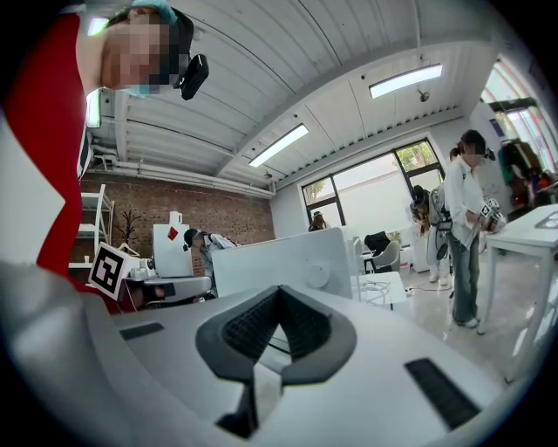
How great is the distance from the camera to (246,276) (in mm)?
317

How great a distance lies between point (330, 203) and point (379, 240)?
147.2 centimetres

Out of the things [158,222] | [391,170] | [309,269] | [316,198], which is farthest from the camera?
[316,198]

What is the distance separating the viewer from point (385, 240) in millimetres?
2075

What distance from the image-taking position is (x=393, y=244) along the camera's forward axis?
1203mm

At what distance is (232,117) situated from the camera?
62.40 inches

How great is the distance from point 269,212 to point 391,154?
3683mm

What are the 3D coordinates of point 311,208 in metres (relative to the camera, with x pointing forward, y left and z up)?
(3.557, -0.878, 0.372)

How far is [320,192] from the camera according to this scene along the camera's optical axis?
344.2 centimetres

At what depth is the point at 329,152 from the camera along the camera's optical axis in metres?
2.823

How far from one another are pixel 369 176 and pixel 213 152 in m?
3.434

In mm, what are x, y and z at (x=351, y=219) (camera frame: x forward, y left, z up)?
(2942, -1732, 52)

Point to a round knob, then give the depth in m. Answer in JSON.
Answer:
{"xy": [318, 275], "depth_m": 0.192}

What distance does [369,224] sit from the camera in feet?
8.903

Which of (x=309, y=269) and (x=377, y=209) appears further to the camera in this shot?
(x=377, y=209)

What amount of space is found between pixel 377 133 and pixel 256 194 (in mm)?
3336

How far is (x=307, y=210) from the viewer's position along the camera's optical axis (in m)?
3.626

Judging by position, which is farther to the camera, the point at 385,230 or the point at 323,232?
the point at 385,230
